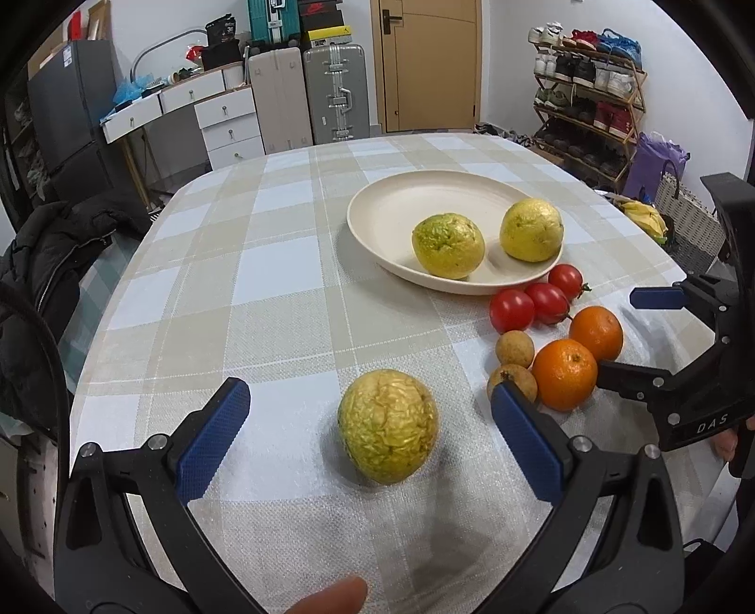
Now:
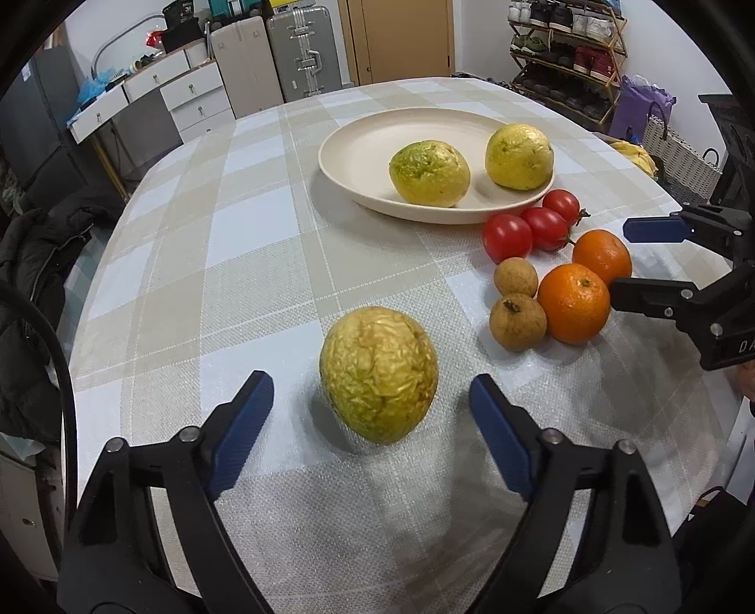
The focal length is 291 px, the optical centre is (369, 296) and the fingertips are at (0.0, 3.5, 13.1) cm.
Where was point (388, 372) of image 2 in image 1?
[397, 427]
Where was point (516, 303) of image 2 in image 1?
[512, 374]
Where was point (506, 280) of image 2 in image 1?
[505, 351]
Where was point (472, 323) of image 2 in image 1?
[472, 386]
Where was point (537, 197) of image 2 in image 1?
[543, 272]
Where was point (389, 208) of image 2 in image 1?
[409, 275]
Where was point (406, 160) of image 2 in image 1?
[428, 232]
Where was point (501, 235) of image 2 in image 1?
[506, 309]
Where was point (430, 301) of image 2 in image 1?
[437, 364]
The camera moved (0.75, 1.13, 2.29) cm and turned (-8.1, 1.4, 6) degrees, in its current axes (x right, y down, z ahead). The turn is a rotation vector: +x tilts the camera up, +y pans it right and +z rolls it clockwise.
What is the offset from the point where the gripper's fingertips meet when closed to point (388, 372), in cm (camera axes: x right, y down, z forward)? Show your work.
Same point in image 1: (397, 427)
Lens distortion: too large to triangulate
Depth ≈ 10.2 cm
Right of the camera = (x - centre x) · depth / focal length = (388 - 369) · 10.2 / 291 = 0.7 cm
Down from the camera = (y - centre y) · depth / focal length = (372 - 296) · 10.2 / 291 = 2.7 cm
Offset = (right, down, depth) - fingertips = (0.7, 2.7, 10.2) - (0.0, 3.5, 13.1) = (0.7, -0.8, -2.9) cm
If I closed now, would that point be between the fingertips? maybe
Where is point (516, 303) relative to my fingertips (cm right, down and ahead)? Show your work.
Same point in image 1: (512, 374)
Lens distortion: too large to triangulate
Depth ≈ 13.9 cm
Right of the camera ≈ 7.7 cm
Down from the camera ≈ 0.4 cm
Offset = (right, down, depth) - fingertips = (7.7, 0.4, 13.9) - (0.0, 3.5, 13.1) = (7.7, -3.1, 0.8) cm
If I closed now, would that point be between the fingertips? no
